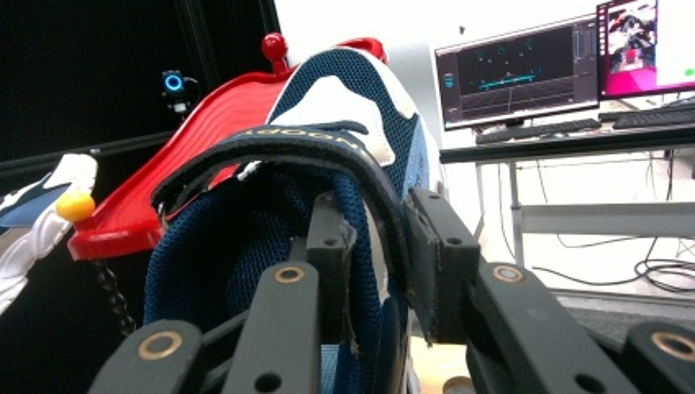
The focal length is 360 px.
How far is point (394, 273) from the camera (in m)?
0.095
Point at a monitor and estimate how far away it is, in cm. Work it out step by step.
Location: (517, 76)
Edges: (512, 34), (527, 118)
Size in pixels = sqrt((527 - 512)^2 + (118 - 34)^2) = 85 px
Actual size: about 34.9 cm
Distance from the camera = focal length * actual size / size in pixels = 360 * 34.9 / 85 = 147.8 cm
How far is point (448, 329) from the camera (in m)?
0.079
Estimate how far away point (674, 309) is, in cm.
138.8
